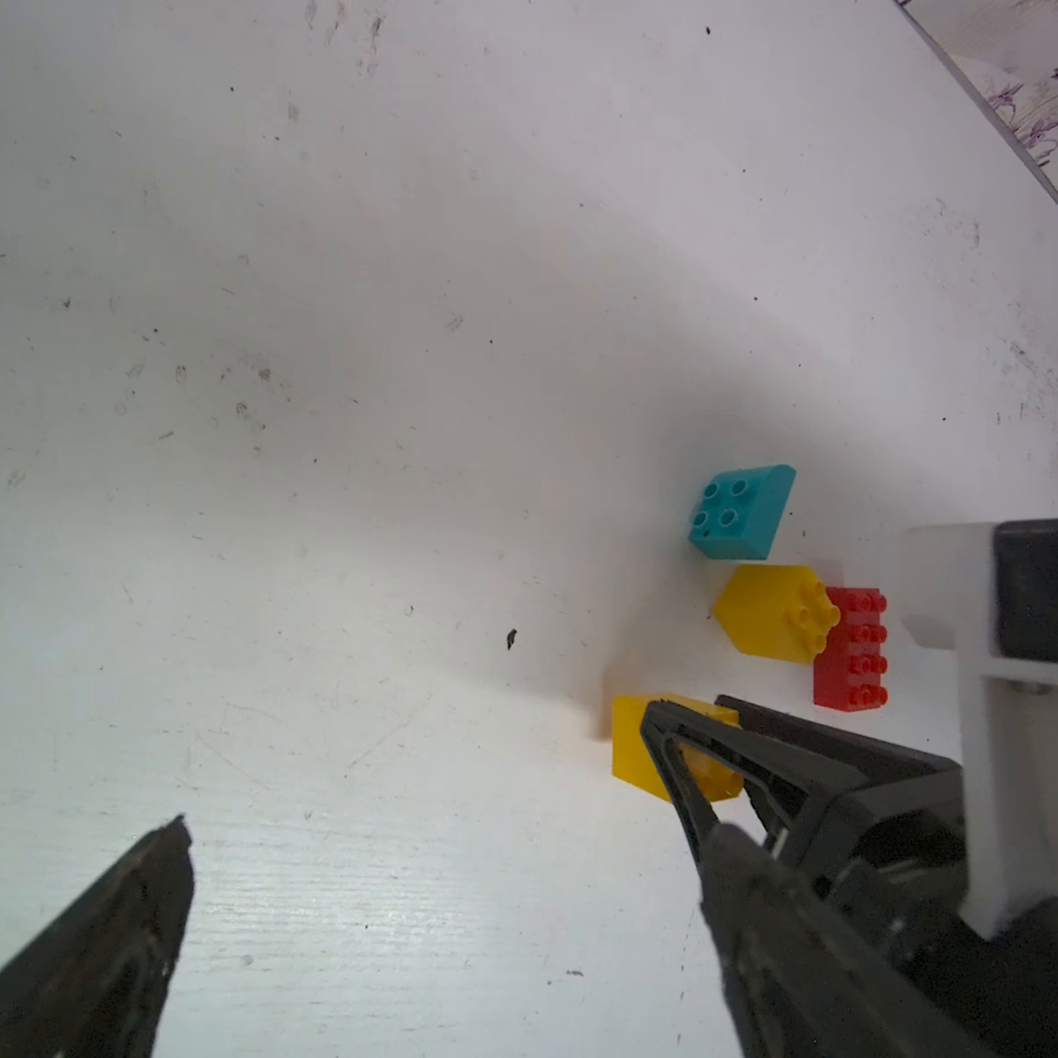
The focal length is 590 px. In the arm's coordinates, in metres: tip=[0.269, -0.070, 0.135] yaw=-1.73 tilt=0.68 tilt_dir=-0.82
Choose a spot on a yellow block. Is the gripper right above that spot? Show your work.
Yellow block: pixel (777, 614)
Spot straight below the gripper: (286, 690)
Gap right in the image ≈ 0.222 m
Gap up in the image ≈ 0.018 m
Image right, in the arm's axes = (cos(yaw), sin(yaw)) = (cos(-1.73), sin(-1.73)) = (-0.159, -0.987)
Image up, in the arm's axes = (-sin(yaw), cos(yaw)) = (0.987, -0.159)
Move = gap right × image right + gap up × image up = 0.222 × (-0.159, -0.987) + 0.018 × (0.987, -0.159) = (-0.018, -0.222) m
New position = tip + move = (0.269, -0.070) + (-0.018, -0.222) = (0.251, -0.292) m
Length of the move = √((-0.018)² + (-0.222)²) = 0.223 m
Lined up (within 0.02 m)? 0.223 ≥ 0.02, so no
